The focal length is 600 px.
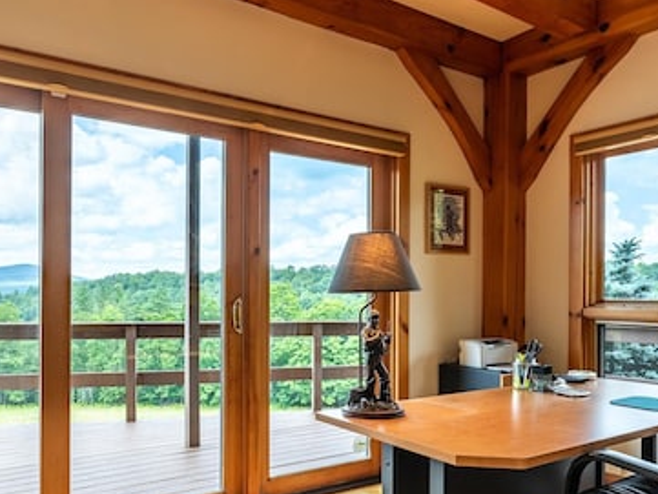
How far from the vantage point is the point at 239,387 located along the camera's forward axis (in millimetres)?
3089

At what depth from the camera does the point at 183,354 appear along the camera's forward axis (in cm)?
299

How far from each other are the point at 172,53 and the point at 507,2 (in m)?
1.71

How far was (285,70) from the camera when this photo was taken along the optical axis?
3284 millimetres

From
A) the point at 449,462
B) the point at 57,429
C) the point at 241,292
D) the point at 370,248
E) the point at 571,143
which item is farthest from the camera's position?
the point at 571,143

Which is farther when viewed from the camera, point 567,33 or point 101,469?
point 567,33

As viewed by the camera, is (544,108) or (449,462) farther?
(544,108)

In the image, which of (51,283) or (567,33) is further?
(567,33)

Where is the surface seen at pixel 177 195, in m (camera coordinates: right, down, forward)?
(-0.75, -0.25, 3.02)

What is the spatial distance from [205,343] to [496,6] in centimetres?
233

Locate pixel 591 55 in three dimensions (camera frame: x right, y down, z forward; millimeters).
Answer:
(1602, -1158, 3656)

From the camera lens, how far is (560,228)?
3.78 meters

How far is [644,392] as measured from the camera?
7.61 ft

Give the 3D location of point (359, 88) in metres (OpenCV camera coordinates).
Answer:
(0.19, -0.92, 3.55)

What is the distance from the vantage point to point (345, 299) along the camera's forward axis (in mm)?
3569

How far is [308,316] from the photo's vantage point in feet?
11.2

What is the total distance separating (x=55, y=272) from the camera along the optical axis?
8.62 feet

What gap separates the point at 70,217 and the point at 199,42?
3.48ft

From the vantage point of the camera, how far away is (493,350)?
11.8 feet

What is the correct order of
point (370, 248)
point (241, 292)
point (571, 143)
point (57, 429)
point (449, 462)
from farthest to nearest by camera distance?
point (571, 143) → point (241, 292) → point (57, 429) → point (370, 248) → point (449, 462)

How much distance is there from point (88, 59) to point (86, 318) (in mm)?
1144

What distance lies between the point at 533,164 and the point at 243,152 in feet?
6.49

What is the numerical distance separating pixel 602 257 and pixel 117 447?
9.68 feet
